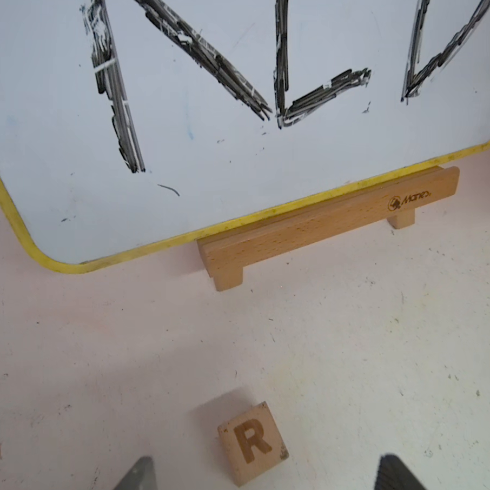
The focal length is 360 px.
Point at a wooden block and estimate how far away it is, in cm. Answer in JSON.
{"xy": [252, 441], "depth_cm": 19.0}
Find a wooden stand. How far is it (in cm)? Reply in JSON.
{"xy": [392, 199], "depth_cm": 24.3}
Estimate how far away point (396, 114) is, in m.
0.237
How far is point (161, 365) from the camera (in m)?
0.233
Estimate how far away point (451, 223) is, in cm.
31.1
